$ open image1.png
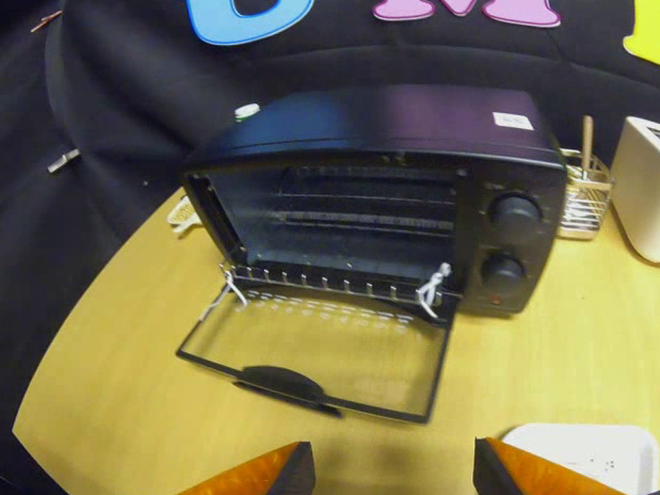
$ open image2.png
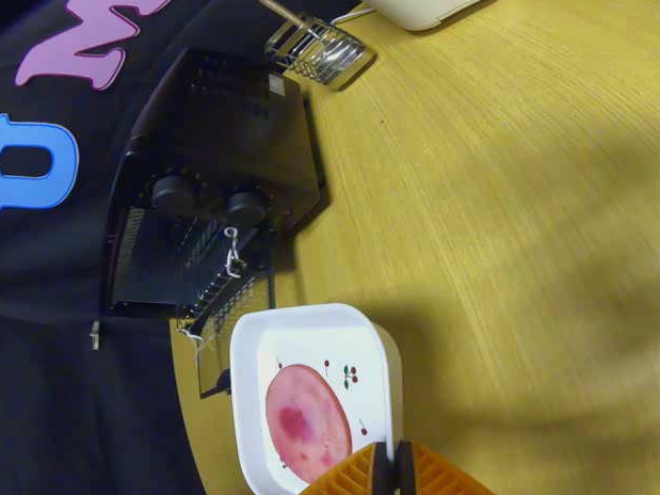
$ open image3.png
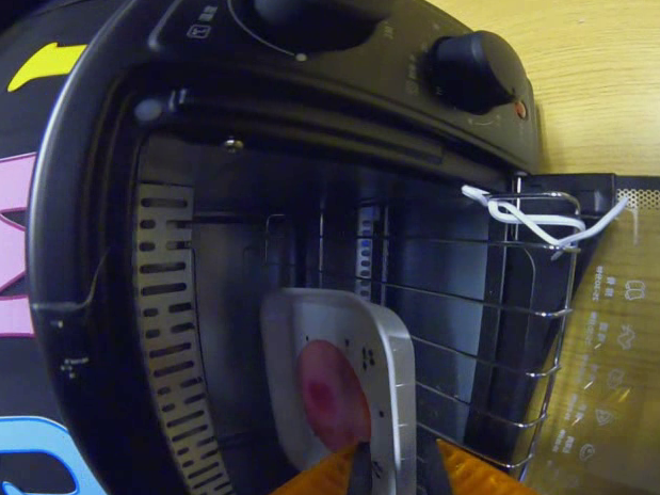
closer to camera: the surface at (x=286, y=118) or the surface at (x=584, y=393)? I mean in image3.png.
Depth-wise, of the surface at (x=286, y=118) and the surface at (x=584, y=393), the nearer is the surface at (x=286, y=118).

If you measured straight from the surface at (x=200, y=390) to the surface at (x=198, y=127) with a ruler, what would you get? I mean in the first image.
The surface at (x=200, y=390) and the surface at (x=198, y=127) are 0.748 m apart.

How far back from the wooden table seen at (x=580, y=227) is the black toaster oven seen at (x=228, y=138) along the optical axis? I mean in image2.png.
The black toaster oven seen at (x=228, y=138) sits deeper in the scene than the wooden table seen at (x=580, y=227), by 0.135 m.

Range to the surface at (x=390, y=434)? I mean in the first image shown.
The distance from the camera to the surface at (x=390, y=434) comes out to 0.256 m.

